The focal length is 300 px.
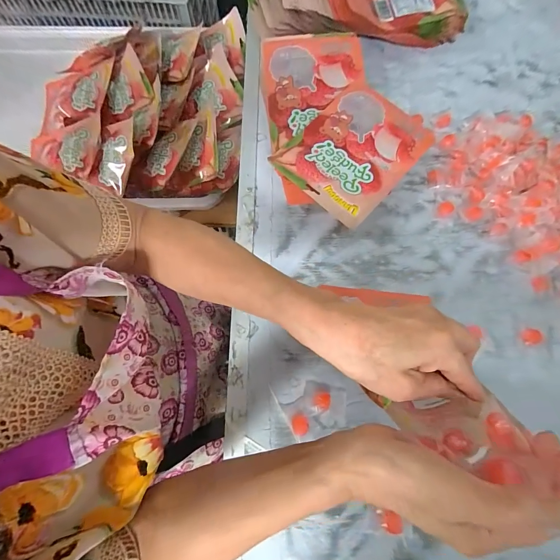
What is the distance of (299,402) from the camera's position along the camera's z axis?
14.48 inches

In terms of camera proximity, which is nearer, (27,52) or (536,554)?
(536,554)

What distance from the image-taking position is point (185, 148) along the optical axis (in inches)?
22.62

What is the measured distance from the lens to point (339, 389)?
37.9 centimetres

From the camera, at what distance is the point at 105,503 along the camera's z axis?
0.784 feet

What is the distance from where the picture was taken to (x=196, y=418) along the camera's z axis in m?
0.39

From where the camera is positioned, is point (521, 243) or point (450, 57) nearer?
point (521, 243)

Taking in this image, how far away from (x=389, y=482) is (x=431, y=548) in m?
0.24

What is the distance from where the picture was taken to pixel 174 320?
38.6 centimetres

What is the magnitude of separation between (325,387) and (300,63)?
0.49m

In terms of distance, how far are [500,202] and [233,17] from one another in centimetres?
69.3

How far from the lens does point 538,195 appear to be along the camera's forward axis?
43.7 centimetres

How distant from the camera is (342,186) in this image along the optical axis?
1.401 feet

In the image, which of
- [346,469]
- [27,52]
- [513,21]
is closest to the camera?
[346,469]

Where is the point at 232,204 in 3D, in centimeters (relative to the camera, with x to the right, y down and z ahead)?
(-8.7, -13.8, 55.2)

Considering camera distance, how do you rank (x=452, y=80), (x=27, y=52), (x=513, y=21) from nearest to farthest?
(x=452, y=80) → (x=513, y=21) → (x=27, y=52)

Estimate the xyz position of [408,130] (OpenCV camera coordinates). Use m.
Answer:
(0.196, -0.228, 0.462)

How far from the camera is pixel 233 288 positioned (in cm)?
25.5

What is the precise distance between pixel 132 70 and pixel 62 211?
1.926 ft

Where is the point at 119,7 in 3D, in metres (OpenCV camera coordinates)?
(-0.499, -0.848, 0.942)

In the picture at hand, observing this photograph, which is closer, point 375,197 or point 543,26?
point 375,197

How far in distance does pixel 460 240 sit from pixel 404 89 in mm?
291

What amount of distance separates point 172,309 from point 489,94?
63.0 cm
